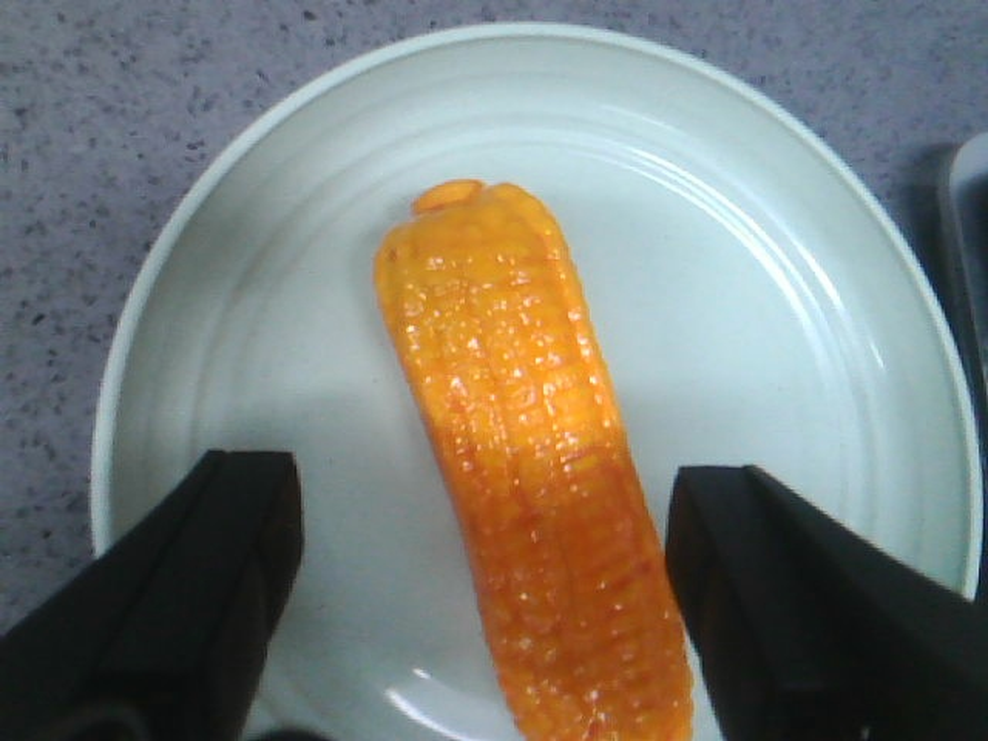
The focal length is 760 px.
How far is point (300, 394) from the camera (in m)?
0.175
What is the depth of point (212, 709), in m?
0.074
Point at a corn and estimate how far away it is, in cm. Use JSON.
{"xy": [485, 312], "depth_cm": 14.8}
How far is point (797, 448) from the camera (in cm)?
19.8
